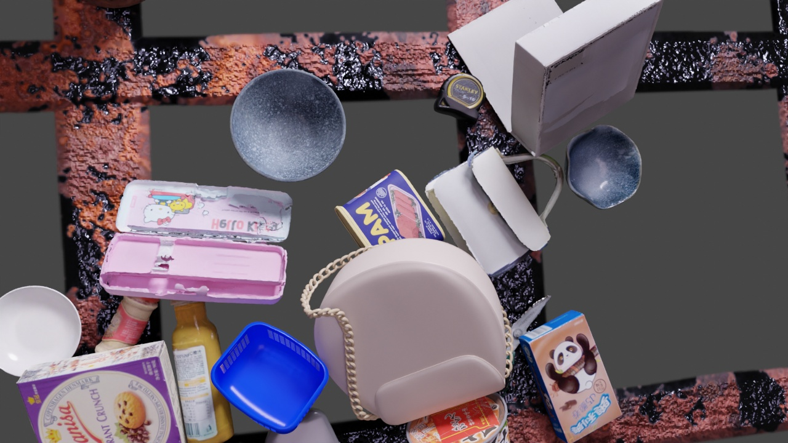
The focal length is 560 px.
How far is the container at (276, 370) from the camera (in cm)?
64.7
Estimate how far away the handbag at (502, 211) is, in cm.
73.1
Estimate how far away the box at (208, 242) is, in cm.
67.1
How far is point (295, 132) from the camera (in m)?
0.670
